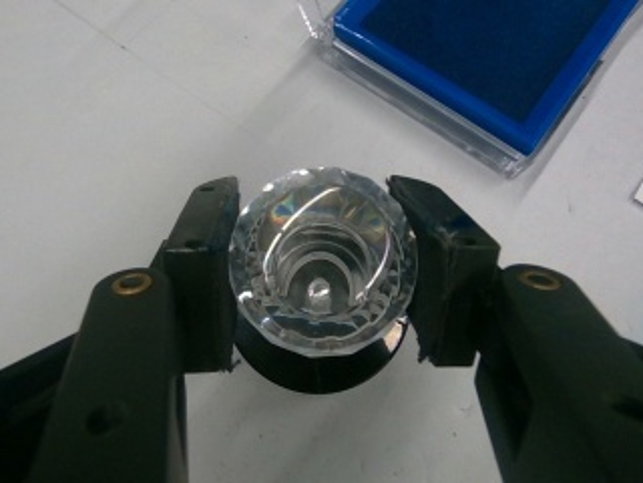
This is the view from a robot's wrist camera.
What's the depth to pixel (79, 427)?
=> about 4.8 centimetres
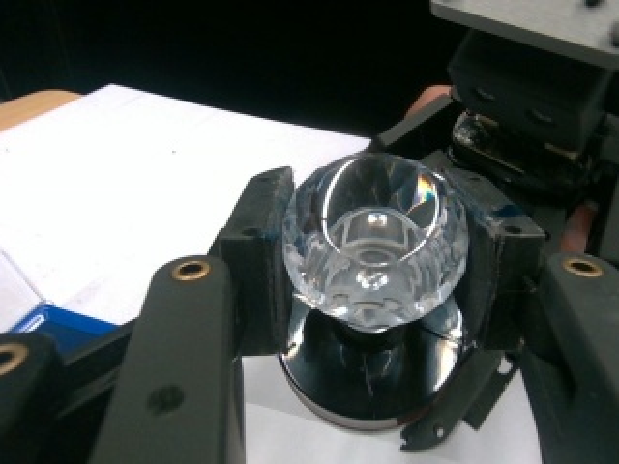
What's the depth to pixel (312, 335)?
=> about 11.9 centimetres
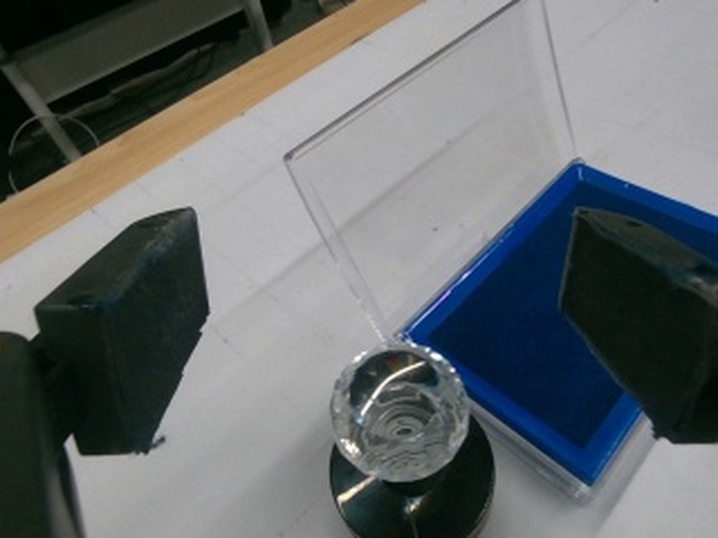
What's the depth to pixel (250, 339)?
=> about 22.1 centimetres
